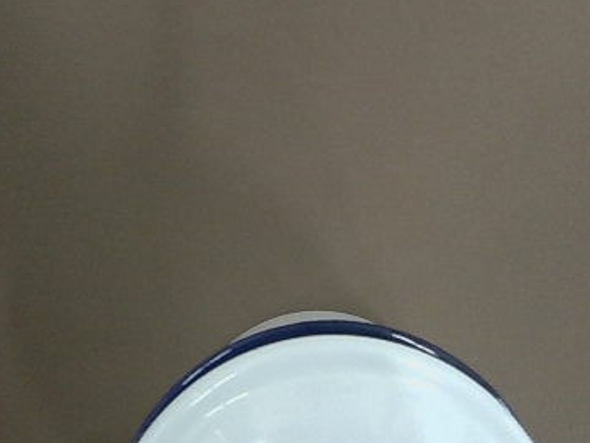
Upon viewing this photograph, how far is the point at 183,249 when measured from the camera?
293mm

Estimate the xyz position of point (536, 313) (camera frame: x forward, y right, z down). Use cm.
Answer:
(29.4, 9.0, 3.4)

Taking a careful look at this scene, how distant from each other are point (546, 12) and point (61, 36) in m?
0.183

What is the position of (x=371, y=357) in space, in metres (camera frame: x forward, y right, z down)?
(0.165, 0.016, 0.028)

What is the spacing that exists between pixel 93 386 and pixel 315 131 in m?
0.125

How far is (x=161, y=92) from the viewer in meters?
0.294

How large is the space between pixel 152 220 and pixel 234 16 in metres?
0.083

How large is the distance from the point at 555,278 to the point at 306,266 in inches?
3.65

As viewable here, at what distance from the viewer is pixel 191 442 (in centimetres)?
16.4

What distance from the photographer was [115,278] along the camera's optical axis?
0.293 meters

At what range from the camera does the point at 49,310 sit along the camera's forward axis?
292 millimetres

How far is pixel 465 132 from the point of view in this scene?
0.294 metres

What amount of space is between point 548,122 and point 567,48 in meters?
0.029

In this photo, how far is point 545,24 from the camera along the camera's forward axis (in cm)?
29.5

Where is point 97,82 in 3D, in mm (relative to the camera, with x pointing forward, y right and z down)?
(294, -74, -52)

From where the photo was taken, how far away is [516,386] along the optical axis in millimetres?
294

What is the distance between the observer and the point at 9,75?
11.54 inches
